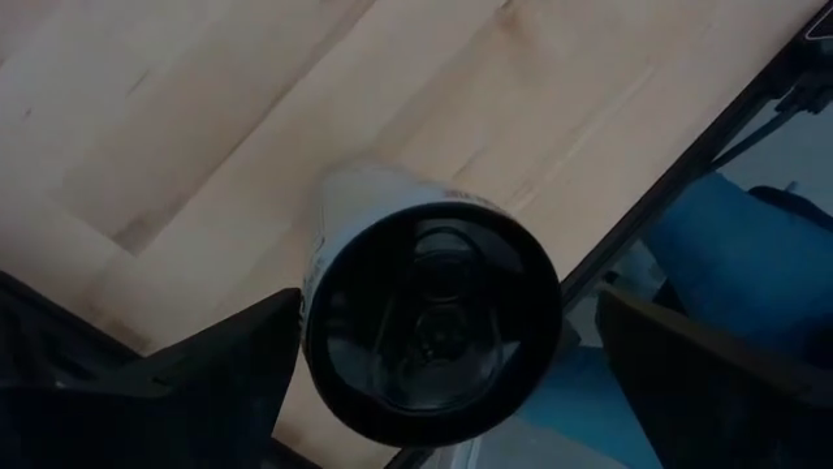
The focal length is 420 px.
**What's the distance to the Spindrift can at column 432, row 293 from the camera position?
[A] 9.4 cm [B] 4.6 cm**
[A] 9.4 cm

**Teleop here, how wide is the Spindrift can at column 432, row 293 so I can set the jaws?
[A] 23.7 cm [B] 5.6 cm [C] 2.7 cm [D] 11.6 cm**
[B] 5.6 cm

